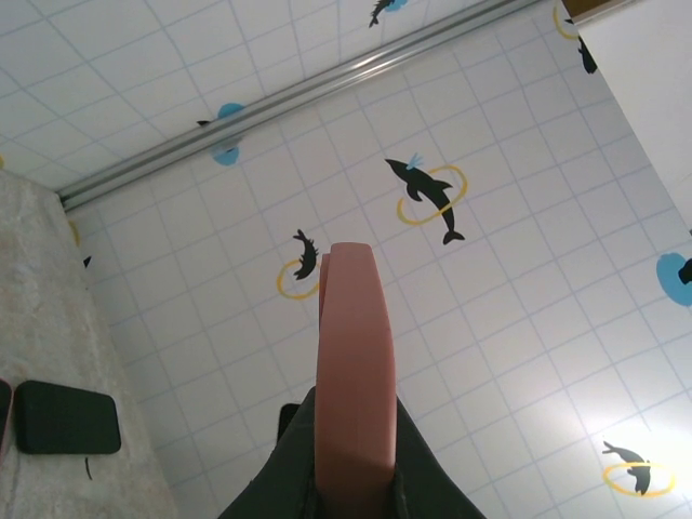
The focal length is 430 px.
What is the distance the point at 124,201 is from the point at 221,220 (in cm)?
17.3

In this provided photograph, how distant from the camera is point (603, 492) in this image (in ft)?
2.228

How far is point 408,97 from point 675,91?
22.02 inches

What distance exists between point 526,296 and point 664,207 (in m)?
0.296

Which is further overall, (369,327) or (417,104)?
(417,104)

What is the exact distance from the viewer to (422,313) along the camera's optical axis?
71.1cm

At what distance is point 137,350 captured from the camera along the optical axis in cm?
70.3

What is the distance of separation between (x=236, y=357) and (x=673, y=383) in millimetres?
729

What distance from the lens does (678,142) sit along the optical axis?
2.815 ft

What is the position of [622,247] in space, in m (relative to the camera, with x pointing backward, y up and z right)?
(-0.724, 0.025, 0.479)

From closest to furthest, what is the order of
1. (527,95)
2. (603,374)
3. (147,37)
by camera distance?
(147,37) < (603,374) < (527,95)

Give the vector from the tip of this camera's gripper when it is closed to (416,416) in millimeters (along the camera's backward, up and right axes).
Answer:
(-597, -221, 117)

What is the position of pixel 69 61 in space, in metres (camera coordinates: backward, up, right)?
(-0.482, 0.231, -0.317)

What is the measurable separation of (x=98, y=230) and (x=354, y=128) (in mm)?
478

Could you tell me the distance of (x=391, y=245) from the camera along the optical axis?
72.4 centimetres

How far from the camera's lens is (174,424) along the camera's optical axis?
690 mm

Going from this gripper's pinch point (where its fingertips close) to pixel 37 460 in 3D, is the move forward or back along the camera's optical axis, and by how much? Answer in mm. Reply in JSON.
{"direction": "forward", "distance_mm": 319}

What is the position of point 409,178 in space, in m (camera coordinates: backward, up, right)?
(-0.737, 0.143, 0.112)

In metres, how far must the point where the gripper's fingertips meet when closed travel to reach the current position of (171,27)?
0.554

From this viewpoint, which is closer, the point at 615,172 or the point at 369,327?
the point at 369,327

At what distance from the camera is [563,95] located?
0.754 metres

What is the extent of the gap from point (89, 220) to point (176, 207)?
15.4cm

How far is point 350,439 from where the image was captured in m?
0.063

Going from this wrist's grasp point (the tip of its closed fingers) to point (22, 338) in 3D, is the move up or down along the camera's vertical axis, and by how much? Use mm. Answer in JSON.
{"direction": "down", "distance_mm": 53}

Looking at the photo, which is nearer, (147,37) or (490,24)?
(147,37)

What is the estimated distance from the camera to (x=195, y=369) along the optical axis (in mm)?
700

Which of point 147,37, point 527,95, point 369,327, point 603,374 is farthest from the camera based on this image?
point 527,95
